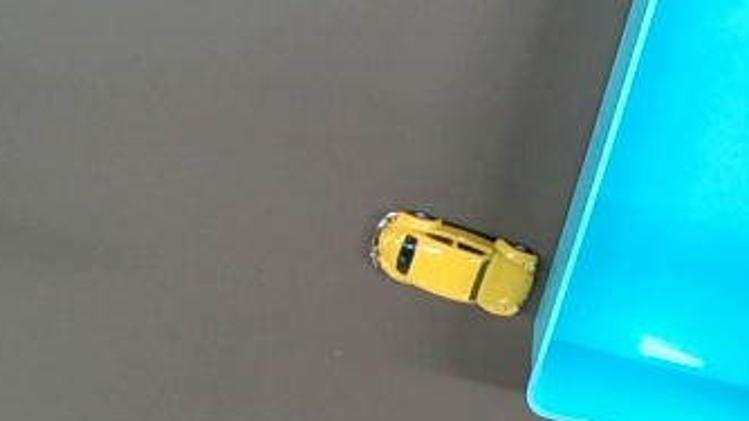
**Question:** What width must the gripper clear to close on the yellow beetle car? Give it in millimetres.
**Answer:** 45 mm

